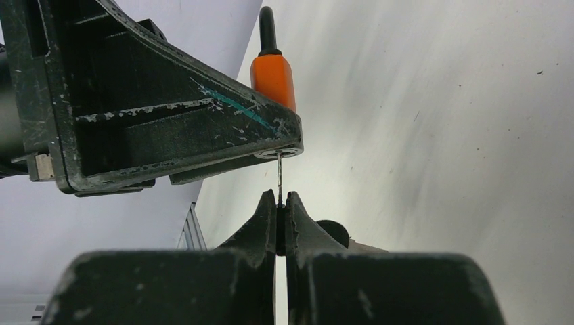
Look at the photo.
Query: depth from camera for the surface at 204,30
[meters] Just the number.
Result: 0.606
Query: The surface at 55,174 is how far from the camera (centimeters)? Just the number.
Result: 9.9
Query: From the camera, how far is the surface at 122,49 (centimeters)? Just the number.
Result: 11.5
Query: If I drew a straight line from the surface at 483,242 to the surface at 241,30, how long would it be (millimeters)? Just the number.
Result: 618
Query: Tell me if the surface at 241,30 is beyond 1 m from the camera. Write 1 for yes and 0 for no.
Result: 0
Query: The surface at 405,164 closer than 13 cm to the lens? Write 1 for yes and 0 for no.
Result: 0
